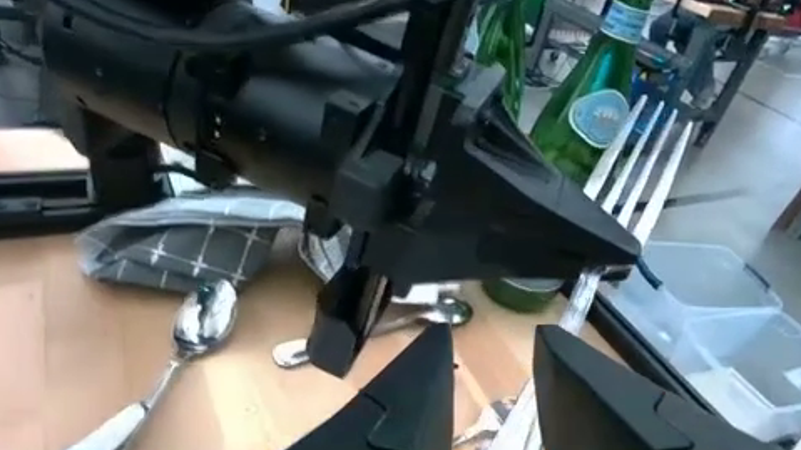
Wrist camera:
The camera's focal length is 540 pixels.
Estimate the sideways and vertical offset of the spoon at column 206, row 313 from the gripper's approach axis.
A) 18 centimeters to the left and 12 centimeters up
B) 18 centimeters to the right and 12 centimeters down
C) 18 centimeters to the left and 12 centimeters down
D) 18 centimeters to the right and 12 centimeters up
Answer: C) 18 centimeters to the left and 12 centimeters down
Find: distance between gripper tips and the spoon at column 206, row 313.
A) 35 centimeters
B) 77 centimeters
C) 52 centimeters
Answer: A) 35 centimeters
